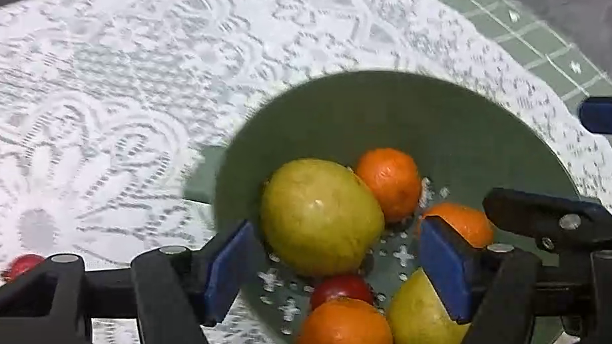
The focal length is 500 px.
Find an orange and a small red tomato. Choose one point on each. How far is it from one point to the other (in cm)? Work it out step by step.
Orange: pixel (345, 330), depth ≈ 21.3 cm
Small red tomato: pixel (341, 285), depth ≈ 25.7 cm
Gap across the image ≈ 0.6 cm
Depth gap = 25.7 - 21.3 = 4.4 cm
Total distance = sqrt(gap across the image^2 + depth gap^2) = sqrt(0.6^2 + 4.4^2) = 4.4 cm
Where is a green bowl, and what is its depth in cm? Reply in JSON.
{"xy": [467, 147], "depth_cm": 31.6}
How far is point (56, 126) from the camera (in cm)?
34.3
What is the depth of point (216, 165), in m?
0.238
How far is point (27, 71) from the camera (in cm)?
38.0
